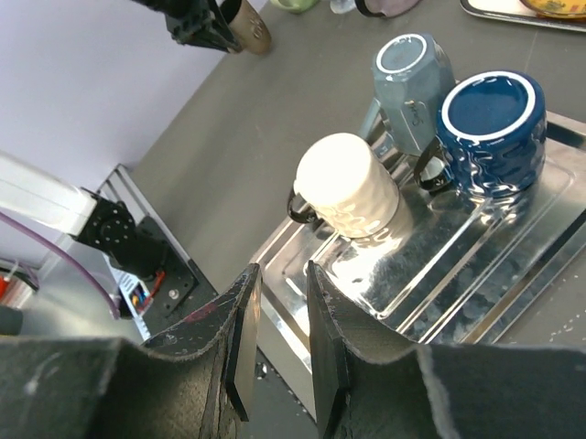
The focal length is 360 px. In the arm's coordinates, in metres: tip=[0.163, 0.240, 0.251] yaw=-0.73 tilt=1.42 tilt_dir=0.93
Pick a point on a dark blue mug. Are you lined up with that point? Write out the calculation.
Dark blue mug: at (489, 142)
Spot straight below the gripper: (414, 355)
Error right in the image ≈ 0.104 m
Error up in the image ≈ 0.142 m
Image right, in the arm's axes = (cos(yaw), sin(yaw)) = (cos(-0.73), sin(-0.73)) = (0.745, -0.667)
Image up, in the arm's axes = (-sin(yaw), cos(yaw)) = (0.667, 0.745)
Move = error right * image right + error up * image up = 0.104 * (0.745, -0.667) + 0.142 * (0.667, 0.745) = (0.172, 0.036) m
Target = tip + move = (0.163, 0.240) + (0.172, 0.036) = (0.335, 0.276) m
Distance to move = sqrt(0.172^2 + 0.036^2) = 0.176 m
Lined up (within 0.02 m)? 0.176 >= 0.02, so no
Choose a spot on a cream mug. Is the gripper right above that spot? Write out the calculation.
Cream mug: at (346, 187)
Spot straight below the gripper: (414, 355)
Error right in the image ≈ -0.020 m
Error up in the image ≈ 0.141 m
Image right, in the arm's axes = (cos(yaw), sin(yaw)) = (cos(-0.73), sin(-0.73)) = (0.745, -0.667)
Image up, in the arm's axes = (-sin(yaw), cos(yaw)) = (0.667, 0.745)
Move = error right * image right + error up * image up = -0.020 * (0.745, -0.667) + 0.141 * (0.667, 0.745) = (0.079, 0.118) m
Target = tip + move = (0.163, 0.240) + (0.079, 0.118) = (0.242, 0.358) m
Distance to move = sqrt(0.079^2 + 0.118^2) = 0.142 m
Lined up (within 0.02 m)? 0.142 >= 0.02, so no
